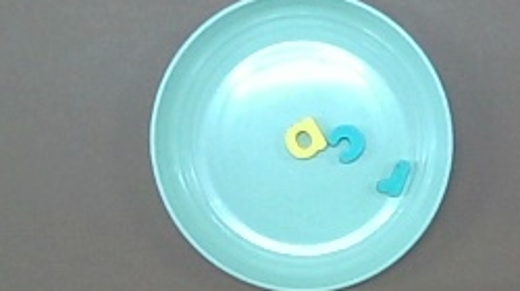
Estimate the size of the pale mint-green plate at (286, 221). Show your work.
Real span ≈ 19.8 cm
Edge pixels: (194, 34), (409, 248)
Span in pixels = √((409 − 194)² + (248 − 34)²) = 303 px
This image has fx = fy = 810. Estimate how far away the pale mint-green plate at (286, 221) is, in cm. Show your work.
Distance from the camera = focal length × real span ÷ span in pixels = 810 × 19.8 ÷ 303 = 52.9 cm
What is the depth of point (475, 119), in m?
0.56
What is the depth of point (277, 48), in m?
0.53
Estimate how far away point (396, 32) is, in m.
0.52
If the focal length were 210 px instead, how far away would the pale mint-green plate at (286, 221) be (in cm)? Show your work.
Distance from the camera = focal length × real span ÷ span in pixels = 210 × 19.8 ÷ 303 = 13.7 cm
